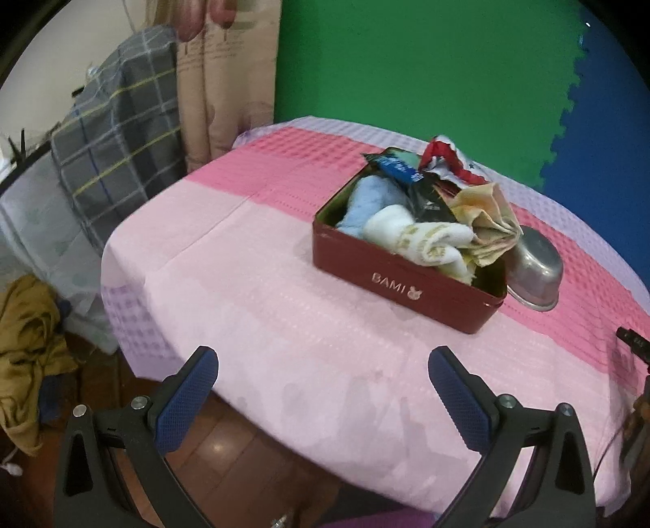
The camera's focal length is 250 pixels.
In terms of distance from the camera, does the surface at [129, 136] exceed the surface at [194, 193]?
Yes
is the surface at [295, 299] nearer to camera compared to the surface at [255, 131]
Yes
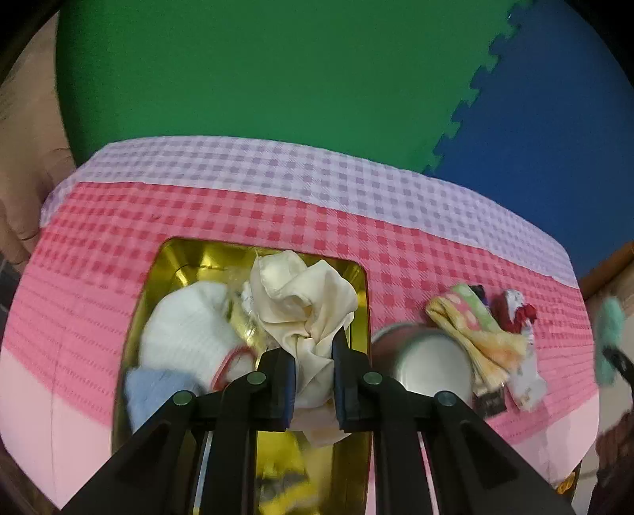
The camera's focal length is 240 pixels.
In terms of distance from the camera, does the surface at [283, 393] exceed the surface at [466, 134]?
No
is the surface at [195, 313] nearer to camera compared to the surface at [273, 96]
Yes
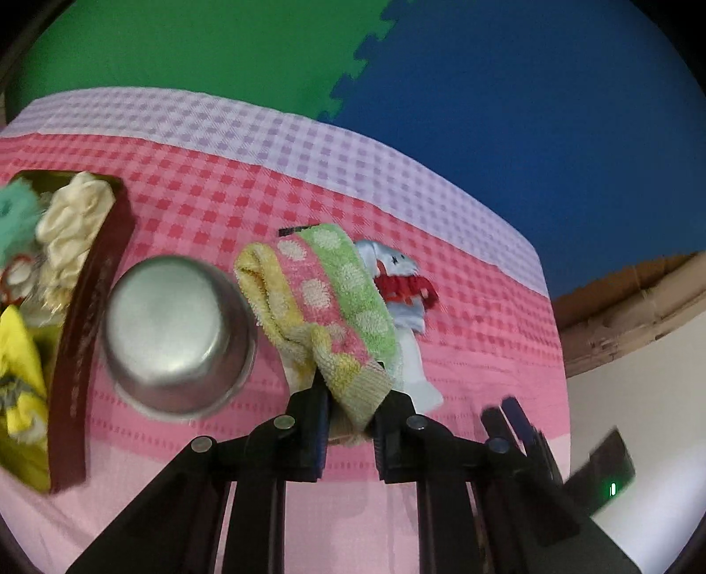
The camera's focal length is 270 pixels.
In terms of distance from the camera, does the surface at [308, 259] exceed the surface at [520, 169]?
No
is the surface at [445, 401] nearer to camera compared to the surface at [535, 203]
Yes
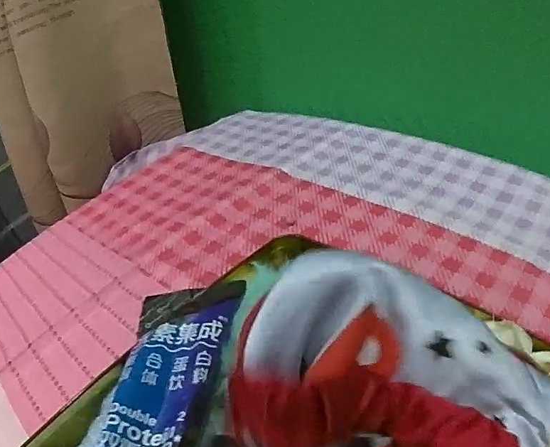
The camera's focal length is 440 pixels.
In terms of distance from the camera, does the surface at [65, 3] exceed the surface at [394, 199]?
Yes
is the surface at [497, 1] nearer to camera compared to the surface at [441, 324]
No
